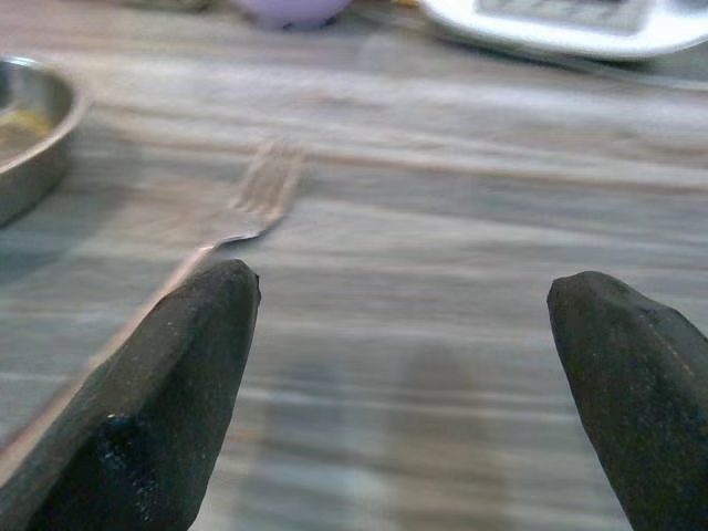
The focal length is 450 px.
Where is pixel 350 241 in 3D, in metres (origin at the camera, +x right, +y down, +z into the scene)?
(-0.002, -0.007, 0.164)

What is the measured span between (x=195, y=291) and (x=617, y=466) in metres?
0.08

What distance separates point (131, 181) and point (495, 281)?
0.15 meters

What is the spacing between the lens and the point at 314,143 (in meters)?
0.22

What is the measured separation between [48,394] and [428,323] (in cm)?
10.3

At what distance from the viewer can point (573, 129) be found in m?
0.25

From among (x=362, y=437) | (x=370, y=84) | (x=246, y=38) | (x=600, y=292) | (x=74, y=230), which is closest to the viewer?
(x=600, y=292)

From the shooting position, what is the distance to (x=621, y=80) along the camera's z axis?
1.072 ft

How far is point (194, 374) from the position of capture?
6.8 cm

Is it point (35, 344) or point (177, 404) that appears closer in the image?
point (177, 404)

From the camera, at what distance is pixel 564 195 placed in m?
0.20

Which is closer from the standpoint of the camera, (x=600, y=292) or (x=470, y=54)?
(x=600, y=292)

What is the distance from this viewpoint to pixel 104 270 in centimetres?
14.5

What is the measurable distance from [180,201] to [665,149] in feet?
0.82

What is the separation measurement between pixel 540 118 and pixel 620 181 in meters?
0.07

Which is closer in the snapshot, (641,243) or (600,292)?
(600,292)

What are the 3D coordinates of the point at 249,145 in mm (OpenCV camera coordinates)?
(-50, -55, 214)

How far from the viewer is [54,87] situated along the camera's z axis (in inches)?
7.38

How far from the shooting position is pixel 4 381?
11.3 centimetres

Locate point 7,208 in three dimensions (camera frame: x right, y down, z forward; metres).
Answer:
(-0.117, -0.017, 0.150)

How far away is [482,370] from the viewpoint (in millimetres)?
125

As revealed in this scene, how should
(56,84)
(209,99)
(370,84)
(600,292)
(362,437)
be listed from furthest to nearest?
(370,84) → (209,99) → (56,84) → (362,437) → (600,292)

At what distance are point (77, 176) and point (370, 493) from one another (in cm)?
16.8
